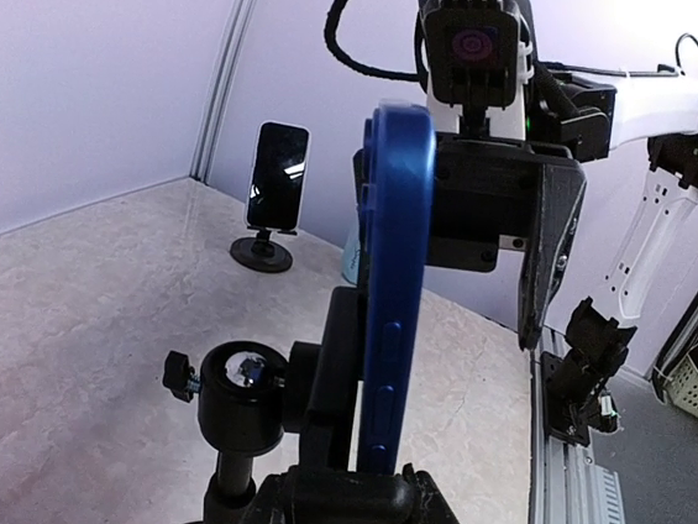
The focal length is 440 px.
How far back from the lens is the point at (61,223) in centimeters?
Close to 52.4 cm.
Would the point at (391,283) be farther from the viewpoint than the point at (546,160)? Yes or no?
no
How much larger is the depth of the point at (591,320) than that of the point at (126,373) in centimeters?
13.3 cm behind.
Depth to the point at (129,198), please. (Unit: centimeters)
Roughly 65.8 cm.
